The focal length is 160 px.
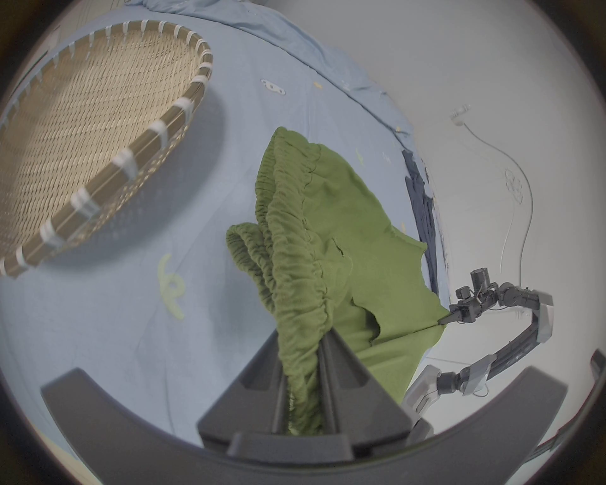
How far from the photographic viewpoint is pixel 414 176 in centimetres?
60.0

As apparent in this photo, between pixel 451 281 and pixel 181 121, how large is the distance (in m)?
1.217

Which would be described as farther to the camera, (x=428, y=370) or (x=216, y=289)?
(x=428, y=370)

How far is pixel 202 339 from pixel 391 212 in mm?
448

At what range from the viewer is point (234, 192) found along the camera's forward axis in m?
0.159

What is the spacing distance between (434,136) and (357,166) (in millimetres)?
1213

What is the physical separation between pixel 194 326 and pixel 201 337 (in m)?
0.012

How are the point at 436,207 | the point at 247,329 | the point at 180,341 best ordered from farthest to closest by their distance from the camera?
the point at 436,207, the point at 247,329, the point at 180,341

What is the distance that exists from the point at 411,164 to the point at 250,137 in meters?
0.759

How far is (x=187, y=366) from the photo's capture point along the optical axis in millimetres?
100

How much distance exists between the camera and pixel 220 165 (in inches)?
6.02

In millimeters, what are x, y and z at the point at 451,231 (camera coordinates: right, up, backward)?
(922, 71, -790)

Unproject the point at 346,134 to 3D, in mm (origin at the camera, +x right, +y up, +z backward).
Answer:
(103, 254, -334)

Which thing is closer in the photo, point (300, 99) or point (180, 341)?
point (180, 341)

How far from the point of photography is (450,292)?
0.733 metres

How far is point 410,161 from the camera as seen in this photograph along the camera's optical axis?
2.076 ft

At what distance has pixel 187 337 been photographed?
0.107m

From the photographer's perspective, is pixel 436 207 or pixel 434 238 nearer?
pixel 434 238

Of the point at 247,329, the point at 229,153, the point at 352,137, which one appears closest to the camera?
the point at 247,329

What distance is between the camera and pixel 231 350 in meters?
0.126

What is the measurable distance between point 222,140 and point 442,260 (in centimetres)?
109.2

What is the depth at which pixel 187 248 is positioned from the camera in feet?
0.405

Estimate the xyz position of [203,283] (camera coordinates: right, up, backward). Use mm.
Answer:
(-87, -35, -127)
